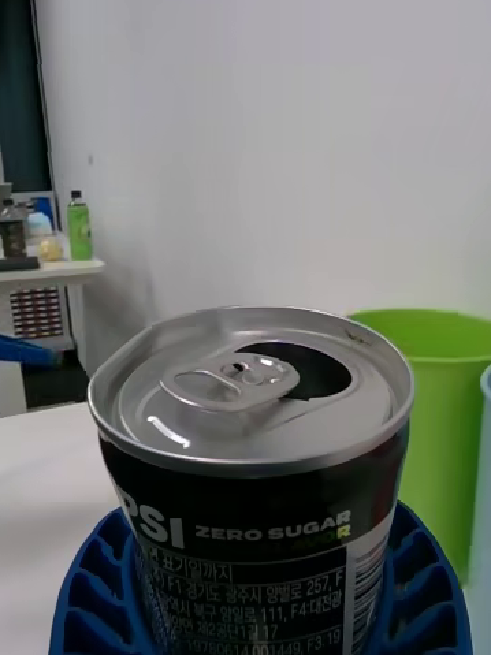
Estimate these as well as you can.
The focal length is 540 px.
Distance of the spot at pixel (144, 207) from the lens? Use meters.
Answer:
1.611 meters.
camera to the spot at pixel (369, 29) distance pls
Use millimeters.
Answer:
628 millimeters.
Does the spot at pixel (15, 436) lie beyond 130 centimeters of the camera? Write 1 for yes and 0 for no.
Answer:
0
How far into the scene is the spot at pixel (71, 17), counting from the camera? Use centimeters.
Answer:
221.4 centimeters.
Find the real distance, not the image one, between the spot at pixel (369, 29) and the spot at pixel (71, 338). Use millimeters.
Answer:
3147 millimeters.
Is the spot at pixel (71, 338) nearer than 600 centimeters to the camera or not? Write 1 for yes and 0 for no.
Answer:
1
